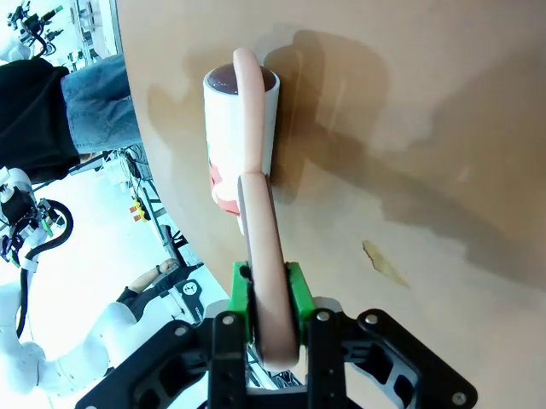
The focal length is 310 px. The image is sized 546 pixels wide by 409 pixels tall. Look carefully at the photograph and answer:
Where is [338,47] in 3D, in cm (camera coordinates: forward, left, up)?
(13.4, -3.1, 7.9)

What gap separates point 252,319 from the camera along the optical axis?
127 millimetres

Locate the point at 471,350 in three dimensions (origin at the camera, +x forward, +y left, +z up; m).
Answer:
(0.136, -0.110, -0.078)

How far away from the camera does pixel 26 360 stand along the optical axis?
1.769ft

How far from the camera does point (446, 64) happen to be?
0.096m

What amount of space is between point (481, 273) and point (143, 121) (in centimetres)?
57.9

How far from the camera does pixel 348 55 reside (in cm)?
13.3

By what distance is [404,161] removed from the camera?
0.440 feet

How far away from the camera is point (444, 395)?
72mm

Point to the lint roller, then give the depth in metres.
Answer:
[242, 110], 0.156 metres

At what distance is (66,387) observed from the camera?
1.858 ft

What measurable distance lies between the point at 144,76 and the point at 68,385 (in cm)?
74.1

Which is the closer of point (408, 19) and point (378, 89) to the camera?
point (408, 19)

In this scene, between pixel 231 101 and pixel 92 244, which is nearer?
pixel 231 101

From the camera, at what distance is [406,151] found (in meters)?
0.131

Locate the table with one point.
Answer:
(410,101)

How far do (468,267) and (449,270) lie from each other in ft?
0.039

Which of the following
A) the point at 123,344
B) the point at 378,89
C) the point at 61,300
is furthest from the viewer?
the point at 61,300

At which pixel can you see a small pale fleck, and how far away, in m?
(380, 261), 0.176 m

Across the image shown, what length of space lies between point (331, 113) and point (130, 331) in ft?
2.373
